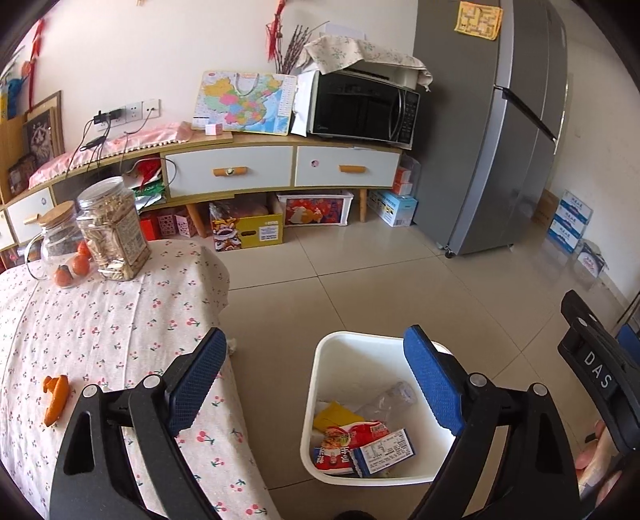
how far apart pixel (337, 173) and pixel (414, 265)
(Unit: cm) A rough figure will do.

49 centimetres.

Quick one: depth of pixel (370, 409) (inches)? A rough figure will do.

16 inches.

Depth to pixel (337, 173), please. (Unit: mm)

948 millimetres.

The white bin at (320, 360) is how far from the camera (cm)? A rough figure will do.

32 centimetres.

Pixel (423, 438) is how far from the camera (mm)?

313 millimetres.

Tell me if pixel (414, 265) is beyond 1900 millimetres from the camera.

No.

